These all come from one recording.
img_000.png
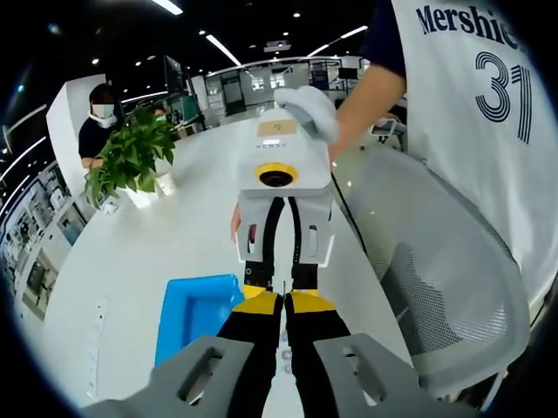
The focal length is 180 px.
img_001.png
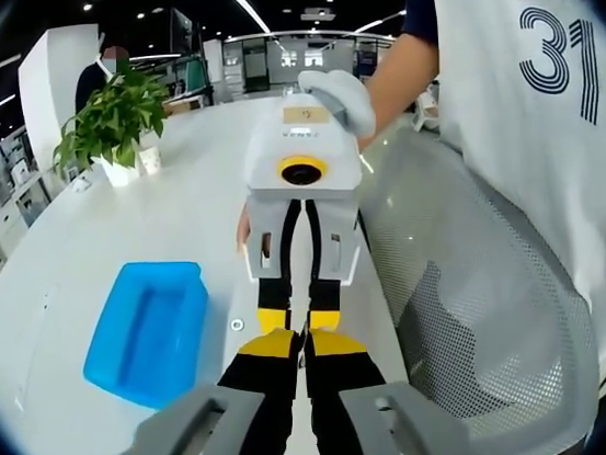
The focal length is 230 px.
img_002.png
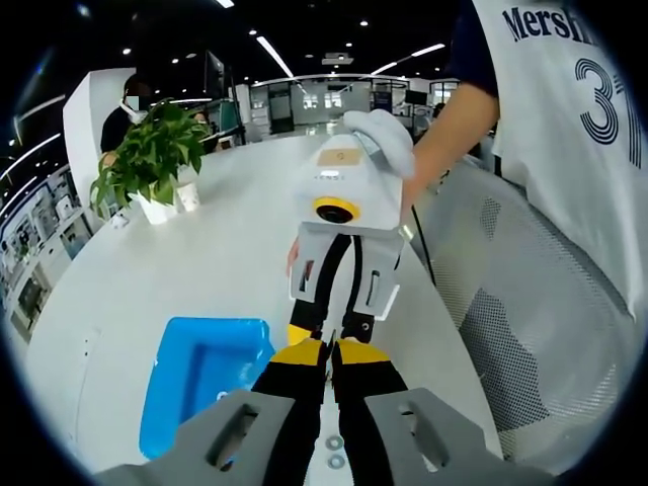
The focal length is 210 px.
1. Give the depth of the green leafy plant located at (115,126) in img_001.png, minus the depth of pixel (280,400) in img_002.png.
30.1 cm
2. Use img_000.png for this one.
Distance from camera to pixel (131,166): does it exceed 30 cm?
Yes
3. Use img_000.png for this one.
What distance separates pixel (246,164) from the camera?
11.3 cm
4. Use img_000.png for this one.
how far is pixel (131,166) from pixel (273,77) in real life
569.3 cm
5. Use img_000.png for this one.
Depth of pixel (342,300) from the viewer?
23.8 cm
